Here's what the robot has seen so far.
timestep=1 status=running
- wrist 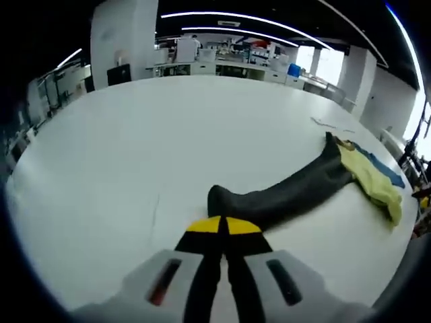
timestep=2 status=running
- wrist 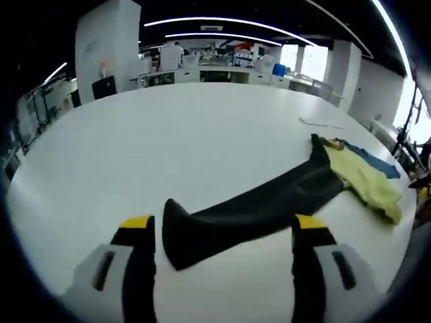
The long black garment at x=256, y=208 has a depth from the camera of 0.173m.
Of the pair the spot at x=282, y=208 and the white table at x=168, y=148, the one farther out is the white table at x=168, y=148.
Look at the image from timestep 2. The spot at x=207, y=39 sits 4.637m from the camera.
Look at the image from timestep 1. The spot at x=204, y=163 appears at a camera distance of 0.232m.
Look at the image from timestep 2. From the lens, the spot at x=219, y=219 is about 0.155m away.
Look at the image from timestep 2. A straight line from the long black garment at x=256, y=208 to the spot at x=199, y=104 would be 0.420m long.
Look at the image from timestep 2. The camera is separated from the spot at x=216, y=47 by 4.933m.
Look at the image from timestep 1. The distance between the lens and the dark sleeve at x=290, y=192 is 0.172m.
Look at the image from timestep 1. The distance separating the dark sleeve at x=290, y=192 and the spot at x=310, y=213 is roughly 0.055m.
